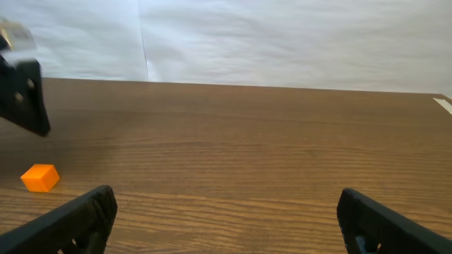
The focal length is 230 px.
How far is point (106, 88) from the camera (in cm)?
58.9
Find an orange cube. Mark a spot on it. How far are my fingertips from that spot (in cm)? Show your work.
Where the fingertips would meet: pixel (225, 200), depth ≈ 9.9 cm
Orange cube: pixel (40, 177), depth ≈ 29.9 cm
Forward = object depth − fingertip depth = 29.9 − 9.9 = 20.0 cm
Right of the fingertips ≈ -24.0 cm
Down from the fingertips ≈ 3.2 cm
Straight-line distance = √(forward² + right² + down²) = √(20.0² + (-24.0)² + 3.2²) = 31.4 cm
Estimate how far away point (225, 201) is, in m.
0.306
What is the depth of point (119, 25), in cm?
55.8
